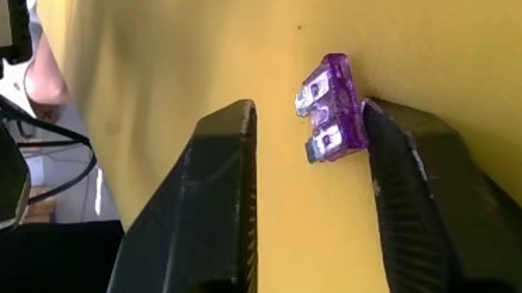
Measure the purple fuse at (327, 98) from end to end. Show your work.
Real size ≈ 1.8 cm
Endpoints: (319, 65), (341, 156)
Apparent size = sqrt((341 - 319)^2 + (156 - 65)^2) = 94 px
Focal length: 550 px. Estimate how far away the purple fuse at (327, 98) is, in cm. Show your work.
Distance = focal length * real size / apparent size = 550 * 1.8 / 94 = 10.5 cm
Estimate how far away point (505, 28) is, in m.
0.073
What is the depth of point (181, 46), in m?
0.178
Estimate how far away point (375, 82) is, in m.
0.098
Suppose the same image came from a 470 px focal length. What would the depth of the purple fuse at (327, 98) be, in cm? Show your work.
Distance = focal length * real size / apparent size = 470 * 1.8 / 94 = 9.0 cm
